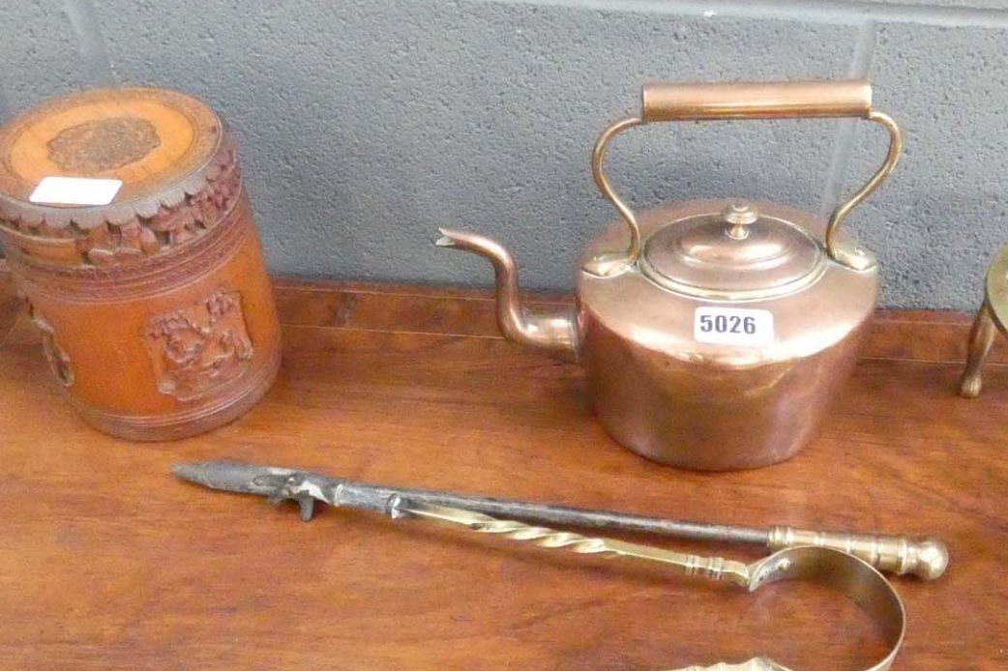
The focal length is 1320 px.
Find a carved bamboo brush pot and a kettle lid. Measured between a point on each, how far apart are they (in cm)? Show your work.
Carved bamboo brush pot: at (134, 258), depth ~ 67.5 cm
Kettle lid: at (732, 252), depth ~ 69.2 cm
Gap in the image plane ~ 30.9 cm
Depth gap = 69.2 - 67.5 = 1.7 cm
Total distance = sqrt(gap in the image plane**2 + depth gap**2) = sqrt(30.9**2 + 1.7**2) = 30.9 cm
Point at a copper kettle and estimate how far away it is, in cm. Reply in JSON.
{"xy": [712, 297], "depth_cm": 68.3}
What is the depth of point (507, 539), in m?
0.72
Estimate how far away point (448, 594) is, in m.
0.69
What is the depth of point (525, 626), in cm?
68.0
